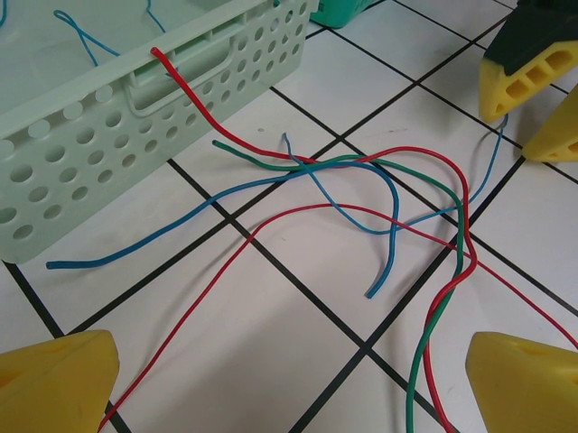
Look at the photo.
The camera is separated from the pale green basket @ (x=108, y=134) by 168 mm.
Measured point to point, the pale green basket @ (x=108, y=134) and the spot at (x=170, y=96) are 37 mm apart.
The distance from the spot at (x=136, y=134) to the spot at (x=471, y=396) is 207 mm.
